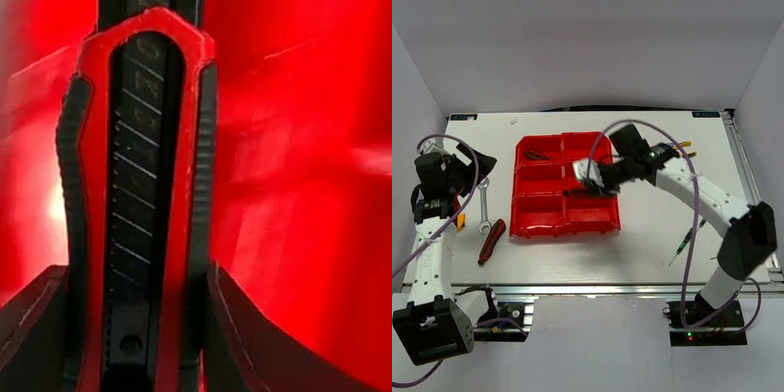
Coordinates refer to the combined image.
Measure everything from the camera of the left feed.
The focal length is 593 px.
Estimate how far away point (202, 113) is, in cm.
12.6
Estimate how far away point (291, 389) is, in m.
0.07
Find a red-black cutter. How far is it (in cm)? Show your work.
Position in the image: (135, 116)
Edges: (66, 217), (210, 223)
Size in pixels = √((210 − 66)² + (223 − 217)²) = 144 px
Physical size ≈ 3.1 cm
Distance = focal length × physical size ÷ size in pixels = 593 × 3.1 ÷ 144 = 12.8 cm
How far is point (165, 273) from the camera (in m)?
0.13
